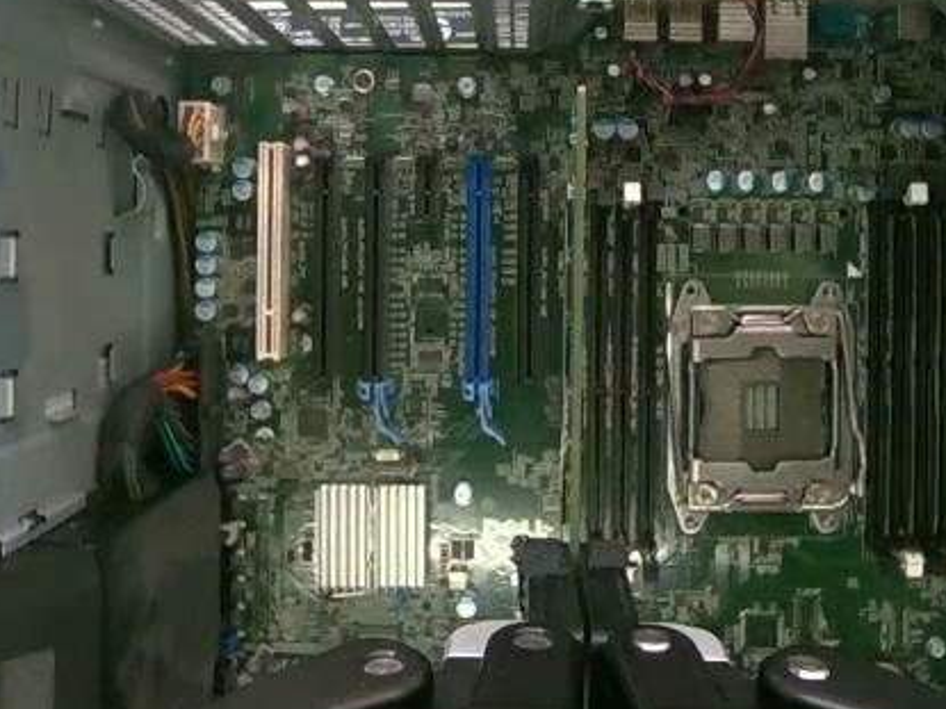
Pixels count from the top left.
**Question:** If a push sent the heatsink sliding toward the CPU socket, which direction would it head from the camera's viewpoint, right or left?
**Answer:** right

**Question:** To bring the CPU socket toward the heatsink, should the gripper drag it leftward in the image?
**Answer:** yes

